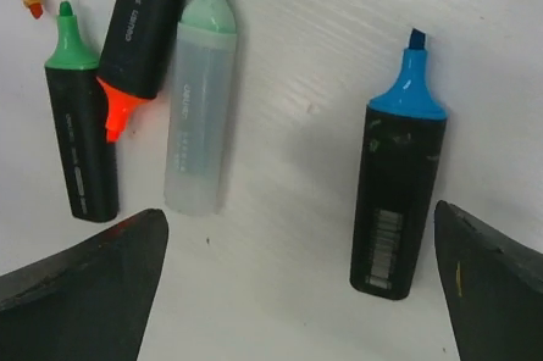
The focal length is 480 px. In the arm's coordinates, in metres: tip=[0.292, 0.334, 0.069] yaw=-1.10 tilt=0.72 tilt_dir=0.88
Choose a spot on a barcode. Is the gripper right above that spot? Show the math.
Barcode: at (384, 237)
Going straight down, the gripper lands at: (341, 179)
Error right in the picture ≈ 0.020 m
Error up in the picture ≈ -0.017 m
Picture right, in the arm's axes = (cos(yaw), sin(yaw)) = (cos(-1.10), sin(-1.10)) = (0.454, -0.891)
Picture up, in the arm's axes = (-sin(yaw), cos(yaw)) = (0.891, 0.454)
Move = error right × picture right + error up × picture up = 0.020 × (0.454, -0.891) + (-0.017) × (0.891, 0.454) = (-0.006, -0.026) m
New position = tip + move = (0.292, 0.334) + (-0.006, -0.026) = (0.286, 0.308) m
Distance to move = √((-0.006)² + (-0.026)²) = 0.027 m
Lined up (within 0.02 m)? 0.027 ≥ 0.02, so no
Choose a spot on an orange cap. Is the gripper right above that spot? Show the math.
Orange cap: at (122, 103)
Going straight down, the gripper lands at: (341, 179)
Error right in the picture ≈ -0.092 m
Error up in the picture ≈ 0.029 m
Picture right, in the arm's axes = (cos(yaw), sin(yaw)) = (cos(-1.10), sin(-1.10)) = (0.454, -0.891)
Picture up, in the arm's axes = (-sin(yaw), cos(yaw)) = (0.891, 0.454)
Move = error right × picture right + error up × picture up = -0.092 × (0.454, -0.891) + 0.029 × (0.891, 0.454) = (-0.016, 0.095) m
New position = tip + move = (0.292, 0.334) + (-0.016, 0.095) = (0.276, 0.429) m
Distance to move = √((-0.016)² + 0.095²) = 0.096 m
Lined up (within 0.02 m)? 0.096 ≥ 0.02, so no
